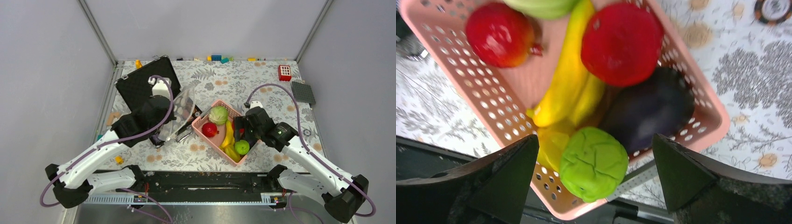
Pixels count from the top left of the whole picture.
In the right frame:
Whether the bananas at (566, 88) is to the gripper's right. no
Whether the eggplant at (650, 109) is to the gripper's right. yes
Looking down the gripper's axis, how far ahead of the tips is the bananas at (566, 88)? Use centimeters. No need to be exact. Close to 7 cm.
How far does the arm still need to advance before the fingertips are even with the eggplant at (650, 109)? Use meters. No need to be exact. Approx. 0.05 m.
